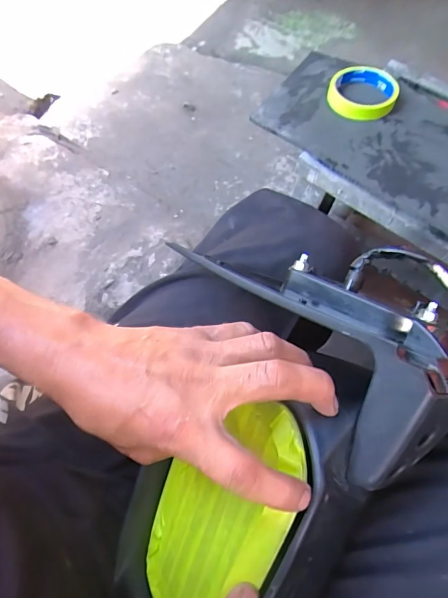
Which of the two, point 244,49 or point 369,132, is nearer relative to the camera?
point 369,132

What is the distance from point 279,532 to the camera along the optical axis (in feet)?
0.727

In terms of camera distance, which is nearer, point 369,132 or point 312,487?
point 312,487

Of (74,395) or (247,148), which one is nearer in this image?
(74,395)

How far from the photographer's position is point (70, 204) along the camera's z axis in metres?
0.902

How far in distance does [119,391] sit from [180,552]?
5.52 inches

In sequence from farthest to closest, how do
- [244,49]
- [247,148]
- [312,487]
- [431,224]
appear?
1. [244,49]
2. [247,148]
3. [431,224]
4. [312,487]

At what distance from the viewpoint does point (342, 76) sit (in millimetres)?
539

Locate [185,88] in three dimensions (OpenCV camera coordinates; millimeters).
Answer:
(-101, -558, 1036)

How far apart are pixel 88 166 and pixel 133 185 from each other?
4.88 inches

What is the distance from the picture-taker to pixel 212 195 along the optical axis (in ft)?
2.901

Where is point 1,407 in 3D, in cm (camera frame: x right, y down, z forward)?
(-20.6, 10.0, 36.2)

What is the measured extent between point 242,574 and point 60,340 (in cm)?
17.3

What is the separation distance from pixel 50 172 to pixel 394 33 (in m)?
0.976

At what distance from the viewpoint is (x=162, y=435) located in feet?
0.678

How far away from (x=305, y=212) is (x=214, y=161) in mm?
621

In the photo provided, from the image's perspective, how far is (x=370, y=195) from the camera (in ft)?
1.518

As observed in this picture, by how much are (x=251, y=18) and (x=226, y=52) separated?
126 mm

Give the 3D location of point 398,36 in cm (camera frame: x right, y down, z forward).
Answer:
(46.9, -70.3, 104.9)

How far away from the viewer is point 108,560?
0.912 feet

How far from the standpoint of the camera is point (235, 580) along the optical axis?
22.0 centimetres

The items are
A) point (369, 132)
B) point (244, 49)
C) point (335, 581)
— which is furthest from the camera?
point (244, 49)

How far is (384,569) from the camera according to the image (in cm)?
24.8
